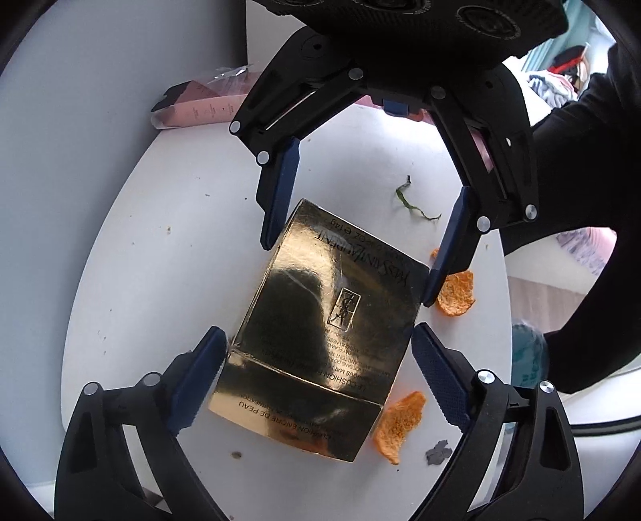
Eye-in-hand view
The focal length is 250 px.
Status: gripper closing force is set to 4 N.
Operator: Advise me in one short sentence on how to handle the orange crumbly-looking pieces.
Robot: Pick them up with a very light grip, since they look brittle and could break apart.
Operator: Estimate depth: the small grey scrap seen at (x=439, y=457). Use centimetres.
Robot: 10.9
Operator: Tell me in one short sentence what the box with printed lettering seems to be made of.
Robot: It seems to be made of thin cardboard with a shiny metallic finish.
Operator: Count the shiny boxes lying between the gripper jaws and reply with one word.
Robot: One
Operator: Determine whether the small white round table seen at (x=160, y=248) or the green stem scrap seen at (x=402, y=198) is closer to the camera.
Robot: small white round table
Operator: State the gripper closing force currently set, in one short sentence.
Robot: The gripper closing force is set to 4 N.
